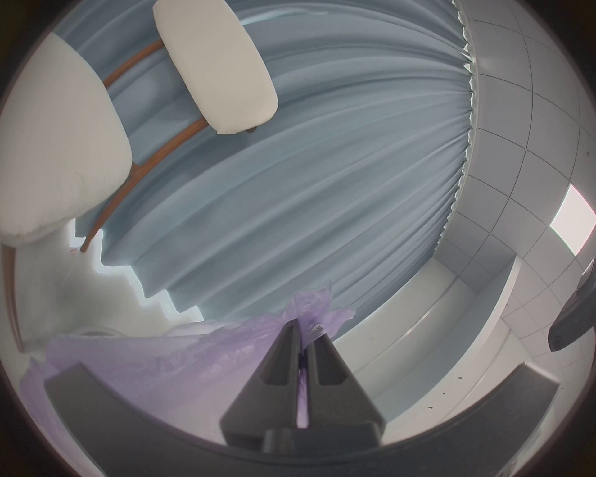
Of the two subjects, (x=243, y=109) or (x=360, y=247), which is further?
(x=360, y=247)

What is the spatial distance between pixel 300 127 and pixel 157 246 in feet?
2.113

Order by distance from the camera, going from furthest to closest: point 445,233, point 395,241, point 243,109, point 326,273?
point 445,233 > point 395,241 > point 326,273 > point 243,109

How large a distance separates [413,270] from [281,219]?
2.348 metres

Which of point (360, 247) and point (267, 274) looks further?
point (360, 247)

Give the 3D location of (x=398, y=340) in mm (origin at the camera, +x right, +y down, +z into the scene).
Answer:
(1483, 1490, 1893)

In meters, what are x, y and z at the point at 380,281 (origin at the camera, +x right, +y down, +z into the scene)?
(0.869, 0.439, 1.561)

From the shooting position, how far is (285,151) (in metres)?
0.484

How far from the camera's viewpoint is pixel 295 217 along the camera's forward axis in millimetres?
660

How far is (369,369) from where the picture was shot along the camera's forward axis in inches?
71.06

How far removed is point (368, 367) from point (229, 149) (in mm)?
2811

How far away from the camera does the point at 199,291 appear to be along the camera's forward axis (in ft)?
1.993

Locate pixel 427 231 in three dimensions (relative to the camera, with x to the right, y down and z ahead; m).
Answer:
(1.445, -0.096, 1.502)

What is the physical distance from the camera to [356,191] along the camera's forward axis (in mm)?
689

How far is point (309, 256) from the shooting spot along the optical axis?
805mm

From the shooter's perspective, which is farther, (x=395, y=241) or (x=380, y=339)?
(x=380, y=339)

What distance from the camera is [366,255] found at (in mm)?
1073

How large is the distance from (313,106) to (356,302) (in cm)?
170.1

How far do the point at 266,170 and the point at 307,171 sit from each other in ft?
0.473

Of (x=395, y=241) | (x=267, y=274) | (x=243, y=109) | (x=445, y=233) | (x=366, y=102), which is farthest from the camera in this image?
(x=445, y=233)

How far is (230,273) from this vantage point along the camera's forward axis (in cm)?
62.2

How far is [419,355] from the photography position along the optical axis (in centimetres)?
162.5

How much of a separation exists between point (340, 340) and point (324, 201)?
7.771 feet
